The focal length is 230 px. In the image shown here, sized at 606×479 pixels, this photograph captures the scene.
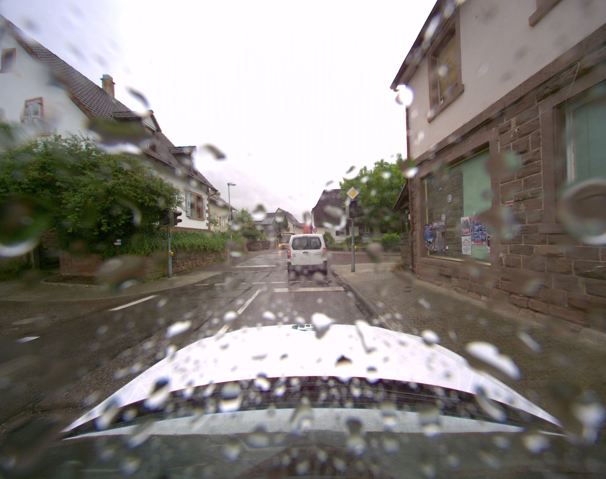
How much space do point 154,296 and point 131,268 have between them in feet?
4.83

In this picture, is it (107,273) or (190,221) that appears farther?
(190,221)

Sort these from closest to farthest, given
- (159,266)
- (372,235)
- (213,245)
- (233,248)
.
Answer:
(159,266), (213,245), (233,248), (372,235)

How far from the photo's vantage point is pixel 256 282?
843 centimetres

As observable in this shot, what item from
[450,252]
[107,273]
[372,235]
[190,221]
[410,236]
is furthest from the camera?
[372,235]

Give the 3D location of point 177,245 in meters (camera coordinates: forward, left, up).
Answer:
(11.45, 6.56, -0.36)

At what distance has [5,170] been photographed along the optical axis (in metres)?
6.97

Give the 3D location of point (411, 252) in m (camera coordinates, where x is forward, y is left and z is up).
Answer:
(7.44, -3.41, -0.47)

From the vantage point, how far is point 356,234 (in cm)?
3431

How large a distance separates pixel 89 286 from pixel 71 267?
6.32 feet

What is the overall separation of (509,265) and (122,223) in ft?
34.4

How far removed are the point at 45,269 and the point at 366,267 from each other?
1359 cm

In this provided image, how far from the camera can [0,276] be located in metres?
8.03

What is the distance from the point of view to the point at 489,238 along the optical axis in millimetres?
4355

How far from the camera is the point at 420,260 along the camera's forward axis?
23.0 ft

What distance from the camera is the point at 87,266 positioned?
8.88 metres

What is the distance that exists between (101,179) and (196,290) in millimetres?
7466

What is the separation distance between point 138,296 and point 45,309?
12.2 feet

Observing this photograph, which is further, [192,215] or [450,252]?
[192,215]

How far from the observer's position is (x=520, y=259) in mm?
3717

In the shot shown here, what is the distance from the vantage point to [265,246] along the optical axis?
1507 inches

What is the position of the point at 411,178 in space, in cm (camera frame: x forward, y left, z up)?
(745, -342, 195)

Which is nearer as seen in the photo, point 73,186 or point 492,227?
point 492,227
